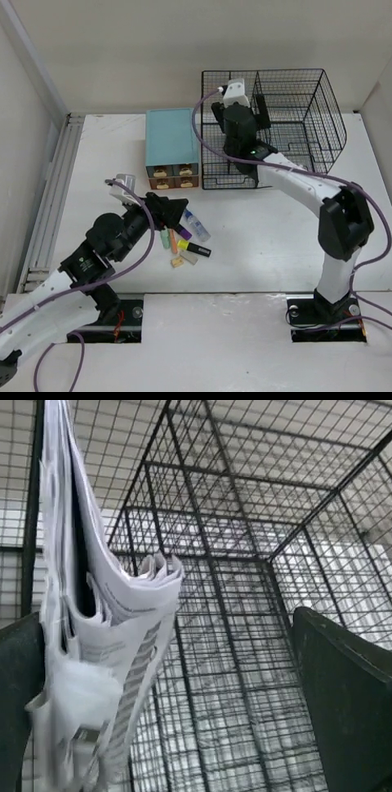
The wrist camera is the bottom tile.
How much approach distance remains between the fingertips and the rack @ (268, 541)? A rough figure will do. Approximately 30 centimetres.
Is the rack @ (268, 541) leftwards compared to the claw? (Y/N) N
